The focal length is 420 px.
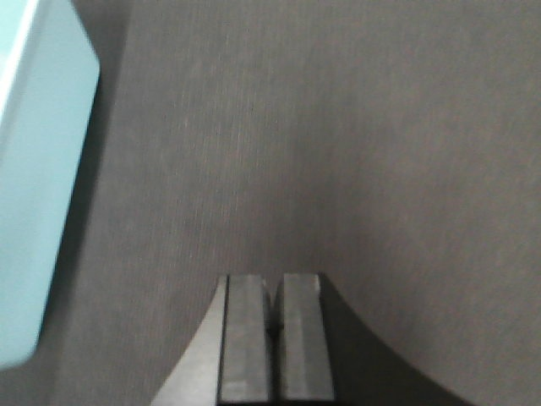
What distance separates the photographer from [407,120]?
316 millimetres

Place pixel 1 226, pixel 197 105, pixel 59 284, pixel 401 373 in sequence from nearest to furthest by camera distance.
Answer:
pixel 401 373 → pixel 1 226 → pixel 59 284 → pixel 197 105

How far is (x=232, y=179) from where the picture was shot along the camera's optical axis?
1.002 ft

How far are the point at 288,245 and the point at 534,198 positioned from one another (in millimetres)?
174

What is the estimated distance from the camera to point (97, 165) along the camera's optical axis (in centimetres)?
31.4

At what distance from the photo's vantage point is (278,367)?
8.4cm

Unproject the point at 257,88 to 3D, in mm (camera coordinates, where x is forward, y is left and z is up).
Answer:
(331, 10, 81)

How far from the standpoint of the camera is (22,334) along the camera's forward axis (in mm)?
239

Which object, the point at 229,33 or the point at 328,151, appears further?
the point at 229,33

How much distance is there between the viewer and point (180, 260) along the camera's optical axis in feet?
0.940

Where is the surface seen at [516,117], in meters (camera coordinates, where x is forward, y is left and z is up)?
(0.315, -0.184, 0.055)

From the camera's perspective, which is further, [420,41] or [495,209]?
[420,41]

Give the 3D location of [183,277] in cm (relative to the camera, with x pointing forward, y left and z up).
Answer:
(28.2, 5.9, -5.8)

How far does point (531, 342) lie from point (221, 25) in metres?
0.323

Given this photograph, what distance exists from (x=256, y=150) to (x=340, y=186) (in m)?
0.067

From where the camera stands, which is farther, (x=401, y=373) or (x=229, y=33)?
(x=229, y=33)

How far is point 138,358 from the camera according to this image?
0.872 ft

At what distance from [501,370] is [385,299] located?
0.080m

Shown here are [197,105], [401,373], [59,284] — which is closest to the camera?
[401,373]

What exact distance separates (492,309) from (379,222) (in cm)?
8.8

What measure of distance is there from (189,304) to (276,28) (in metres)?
0.231

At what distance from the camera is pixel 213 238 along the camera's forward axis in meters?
0.291

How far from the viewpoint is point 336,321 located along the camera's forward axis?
9.0 centimetres
